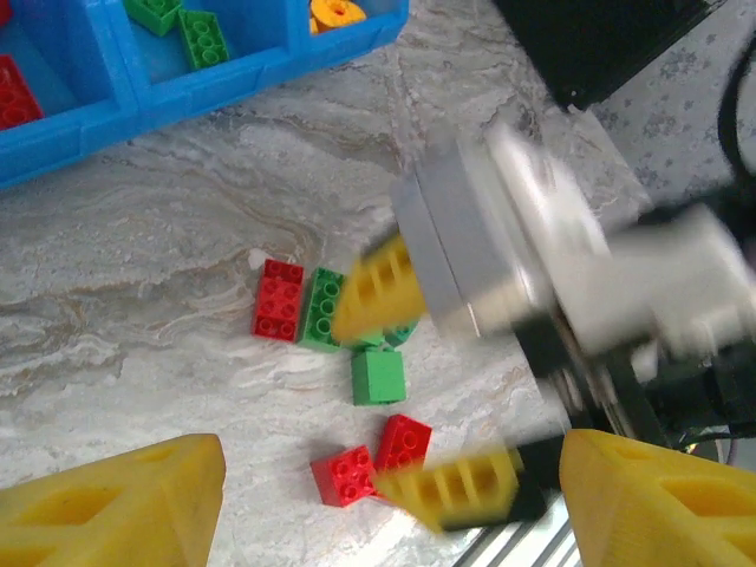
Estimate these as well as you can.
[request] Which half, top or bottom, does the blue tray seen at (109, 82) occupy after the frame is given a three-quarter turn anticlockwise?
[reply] top
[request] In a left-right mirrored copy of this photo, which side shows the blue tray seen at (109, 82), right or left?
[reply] right
